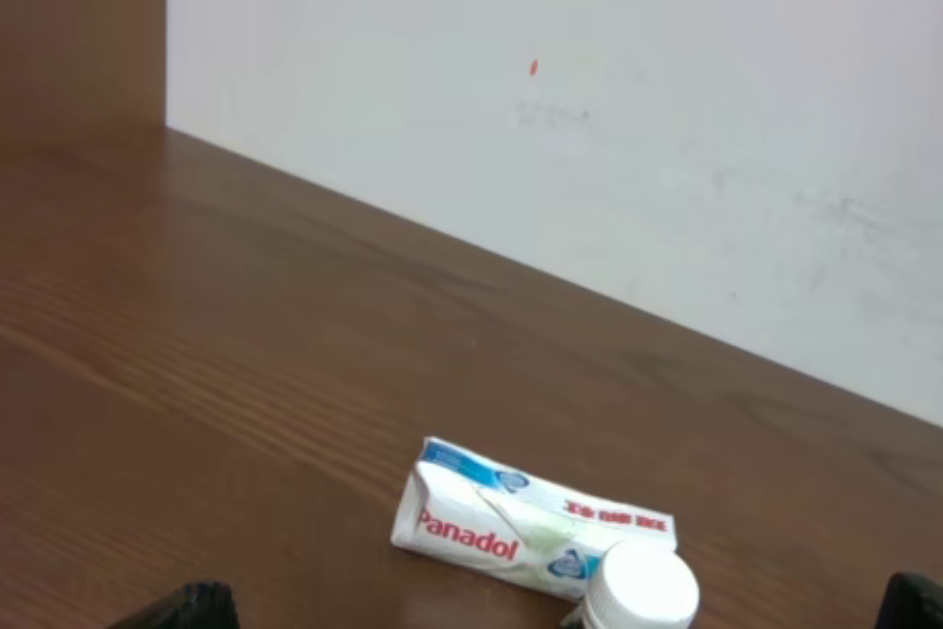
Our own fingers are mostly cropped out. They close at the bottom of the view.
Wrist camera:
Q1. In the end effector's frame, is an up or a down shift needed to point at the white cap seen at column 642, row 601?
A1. Down

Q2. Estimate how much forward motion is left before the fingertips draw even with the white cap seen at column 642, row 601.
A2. About 2.6 inches

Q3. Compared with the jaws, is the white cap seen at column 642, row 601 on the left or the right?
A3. Right

